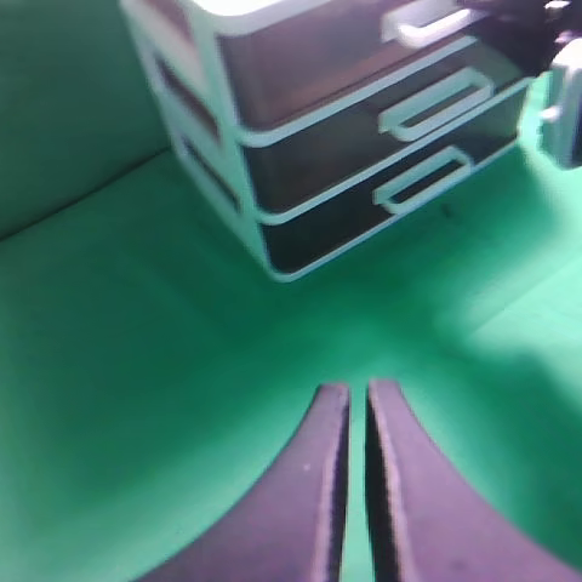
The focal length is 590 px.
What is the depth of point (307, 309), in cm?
56.6
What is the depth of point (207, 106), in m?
0.467
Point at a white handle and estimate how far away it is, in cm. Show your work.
Location: (450, 154)
Endpoints: (414, 167), (433, 198)
Apparent span = √((433 - 414)² + (198 - 167)²) = 36 px
Actual span ≈ 3.5 cm
Depth = focal length · actual span / apparent span = 590 · 3.5 / 36 = 57.4 cm
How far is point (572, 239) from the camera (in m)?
0.605
